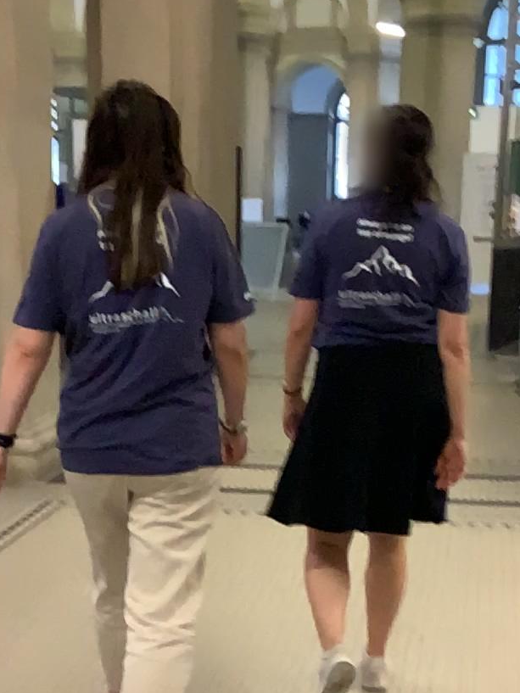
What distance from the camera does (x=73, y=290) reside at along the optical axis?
3071 millimetres

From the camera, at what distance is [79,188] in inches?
121

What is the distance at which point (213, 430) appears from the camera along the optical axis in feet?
10.1

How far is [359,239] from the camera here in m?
3.65

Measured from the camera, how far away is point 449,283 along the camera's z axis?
3.62 m

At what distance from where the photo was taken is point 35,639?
4225 millimetres

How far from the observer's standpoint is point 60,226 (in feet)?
10.2

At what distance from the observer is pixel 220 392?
3.11 m

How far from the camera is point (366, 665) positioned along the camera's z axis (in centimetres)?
396
